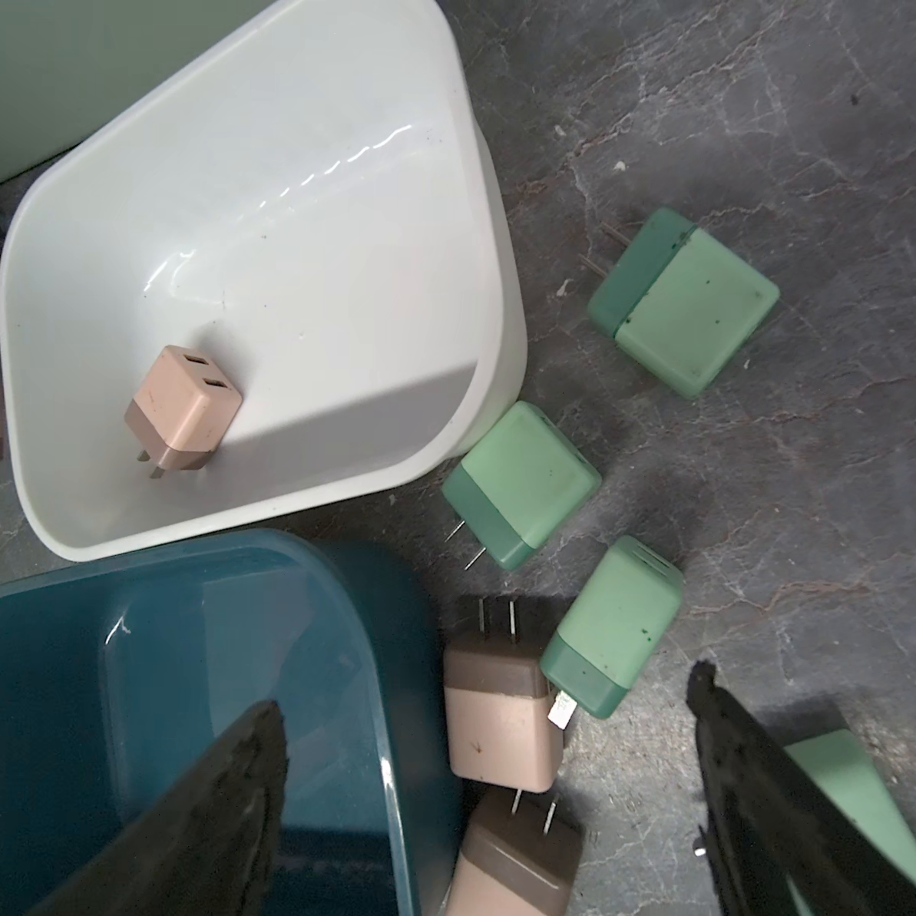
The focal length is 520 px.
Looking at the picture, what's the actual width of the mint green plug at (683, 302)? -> 4.7 centimetres
